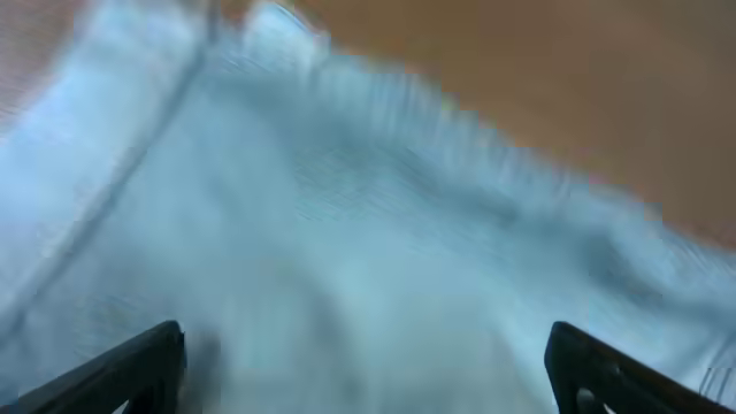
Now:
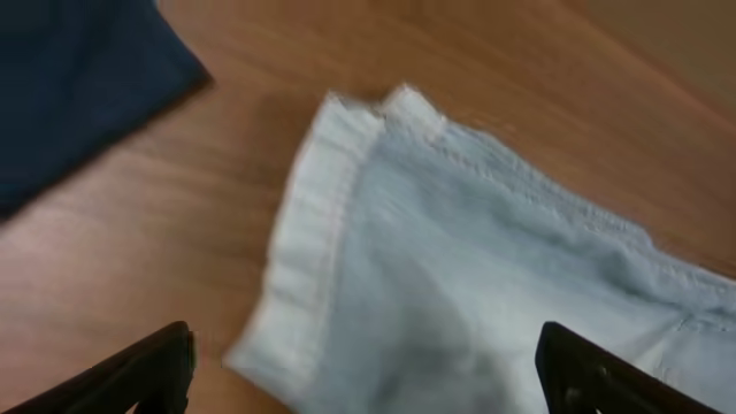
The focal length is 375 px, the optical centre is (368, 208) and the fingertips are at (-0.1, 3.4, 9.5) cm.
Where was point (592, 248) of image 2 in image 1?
[569, 228]
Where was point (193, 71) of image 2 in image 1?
out of view
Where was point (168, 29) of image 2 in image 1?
out of view
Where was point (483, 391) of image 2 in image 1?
out of view
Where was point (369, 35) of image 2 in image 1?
out of view
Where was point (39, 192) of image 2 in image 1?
out of view
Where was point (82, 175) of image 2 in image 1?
out of view
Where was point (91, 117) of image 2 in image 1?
out of view
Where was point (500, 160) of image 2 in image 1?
[418, 109]
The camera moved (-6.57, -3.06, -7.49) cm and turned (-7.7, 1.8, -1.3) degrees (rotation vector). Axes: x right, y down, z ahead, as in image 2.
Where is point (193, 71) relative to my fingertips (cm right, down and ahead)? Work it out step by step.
Match in image 1: out of view, so can't triangulate
Depth ~ 19.6 cm
Right of the camera = (x - centre x) * depth / focal length = (193 - 368) * 19.6 / 375 = -9.1 cm
Down from the camera = (y - centre y) * depth / focal length = (71 - 208) * 19.6 / 375 = -7.2 cm
From the fingertips = (right, down, depth) - fingertips = (-9.1, -7.2, 19.6) - (-0.1, 3.4, 9.5) = (-9.0, -10.6, 10.1) cm
Would closing now pinch that exact spot? no
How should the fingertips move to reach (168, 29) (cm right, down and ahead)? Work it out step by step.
Match in image 1: out of view, so can't triangulate
Depth ~ 18.9 cm
Right of the camera = (x - centre x) * depth / focal length = (168 - 368) * 18.9 / 375 = -10.1 cm
Down from the camera = (y - centre y) * depth / focal length = (29 - 208) * 18.9 / 375 = -9.0 cm
From the fingertips = (right, down, depth) - fingertips = (-10.1, -9.0, 18.9) - (-0.1, 3.4, 9.5) = (-10.0, -12.4, 9.4) cm
Would closing now pinch that exact spot? no
